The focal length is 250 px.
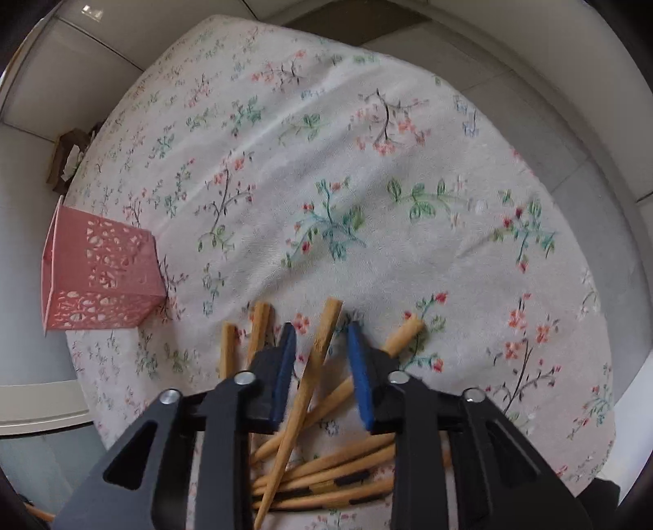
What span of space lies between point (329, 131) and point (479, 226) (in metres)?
0.102

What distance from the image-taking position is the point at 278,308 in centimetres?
13.7

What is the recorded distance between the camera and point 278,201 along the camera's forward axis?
0.474 feet

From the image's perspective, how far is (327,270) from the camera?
0.427ft

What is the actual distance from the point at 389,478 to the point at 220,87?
33.9 centimetres

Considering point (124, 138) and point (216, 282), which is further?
point (124, 138)

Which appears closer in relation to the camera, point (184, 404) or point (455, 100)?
point (184, 404)

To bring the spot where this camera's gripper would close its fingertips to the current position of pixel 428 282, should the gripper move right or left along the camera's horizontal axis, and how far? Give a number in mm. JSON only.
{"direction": "right", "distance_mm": 50}

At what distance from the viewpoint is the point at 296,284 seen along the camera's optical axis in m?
0.135

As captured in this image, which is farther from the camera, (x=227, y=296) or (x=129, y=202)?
(x=129, y=202)

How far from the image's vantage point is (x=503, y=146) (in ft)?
0.333

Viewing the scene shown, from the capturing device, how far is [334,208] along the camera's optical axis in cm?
13.2

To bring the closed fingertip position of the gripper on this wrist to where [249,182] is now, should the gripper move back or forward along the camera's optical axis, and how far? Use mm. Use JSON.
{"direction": "forward", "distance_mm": 24}

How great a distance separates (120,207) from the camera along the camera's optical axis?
217 mm

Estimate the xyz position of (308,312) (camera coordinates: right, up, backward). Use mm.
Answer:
(-7, -22, -131)

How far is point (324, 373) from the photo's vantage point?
12.5 cm

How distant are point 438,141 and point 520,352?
0.393 ft

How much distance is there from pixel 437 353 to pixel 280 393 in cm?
7.6

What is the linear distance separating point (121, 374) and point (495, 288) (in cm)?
33.4

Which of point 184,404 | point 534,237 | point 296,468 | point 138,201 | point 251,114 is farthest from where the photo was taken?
point 138,201

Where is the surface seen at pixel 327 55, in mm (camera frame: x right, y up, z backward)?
(4, 175, -149)

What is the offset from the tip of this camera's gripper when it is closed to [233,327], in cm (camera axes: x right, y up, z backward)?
(-5.6, 0.1, -1.6)

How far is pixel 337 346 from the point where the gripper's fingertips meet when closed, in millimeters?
9

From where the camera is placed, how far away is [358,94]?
0.442ft

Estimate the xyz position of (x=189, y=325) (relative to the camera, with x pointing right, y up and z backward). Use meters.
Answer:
(-0.096, -0.040, -0.160)

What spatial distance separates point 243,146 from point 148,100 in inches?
10.14

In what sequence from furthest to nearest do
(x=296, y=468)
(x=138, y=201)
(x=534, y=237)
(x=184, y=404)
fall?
1. (x=138, y=201)
2. (x=296, y=468)
3. (x=534, y=237)
4. (x=184, y=404)
